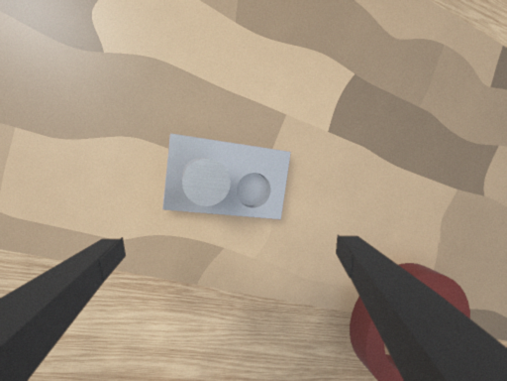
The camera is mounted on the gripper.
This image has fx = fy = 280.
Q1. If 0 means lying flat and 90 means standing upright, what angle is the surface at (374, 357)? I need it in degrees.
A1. 0°

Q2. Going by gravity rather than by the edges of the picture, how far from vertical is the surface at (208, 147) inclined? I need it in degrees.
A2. 90°

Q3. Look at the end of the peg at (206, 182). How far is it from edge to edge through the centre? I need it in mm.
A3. 26 millimeters

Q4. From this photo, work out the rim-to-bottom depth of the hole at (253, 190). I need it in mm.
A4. 10 millimeters

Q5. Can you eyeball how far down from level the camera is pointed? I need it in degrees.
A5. 74°

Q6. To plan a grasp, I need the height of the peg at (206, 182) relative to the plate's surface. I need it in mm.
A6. 43 millimeters

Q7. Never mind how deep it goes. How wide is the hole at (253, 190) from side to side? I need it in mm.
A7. 26 millimeters

